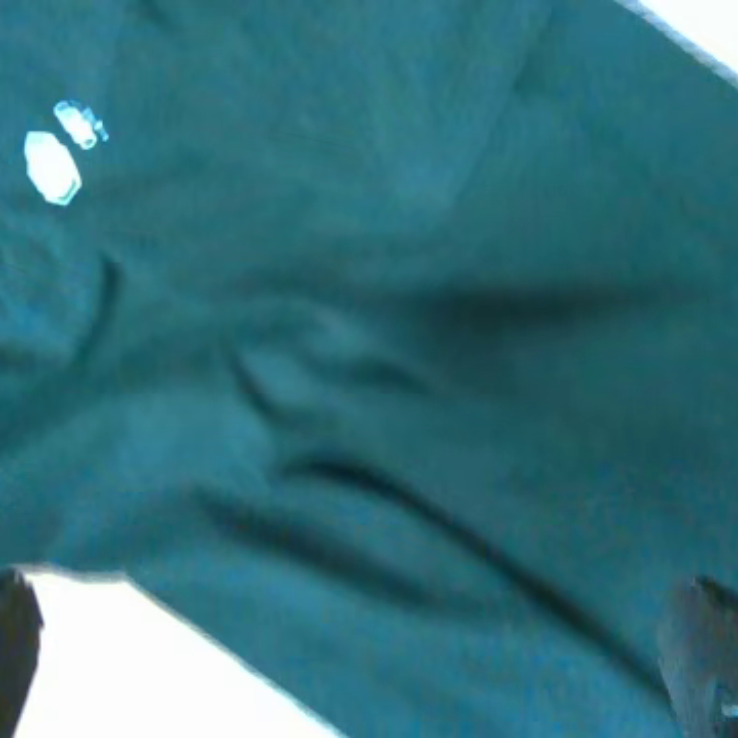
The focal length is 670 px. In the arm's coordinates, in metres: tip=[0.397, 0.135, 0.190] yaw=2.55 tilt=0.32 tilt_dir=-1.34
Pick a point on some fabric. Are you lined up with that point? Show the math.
Fabric: at (466, 345)
Going straight down, the gripper lands at: (460, 353)
Gap right in the image ≈ 0.002 m
Gap up in the image ≈ 0.004 m
Image right, in the arm's axes = (cos(yaw), sin(yaw)) = (cos(2.55), sin(2.55)) = (-0.830, 0.558)
Image up, in the arm's axes = (-sin(yaw), cos(yaw)) = (-0.558, -0.830)
Move = gap right · image right + gap up · image up = 0.002 · (-0.830, 0.558) + 0.004 · (-0.558, -0.830) = (-0.004, -0.002) m
Goal = tip + move = (0.397, 0.135) + (-0.004, -0.002) = (0.393, 0.133) m
Length of the move = √((-0.004)² + (-0.002)²) = 0.004 m
Lined up (within 0.02 m)? 0.004 < 0.02, so yes
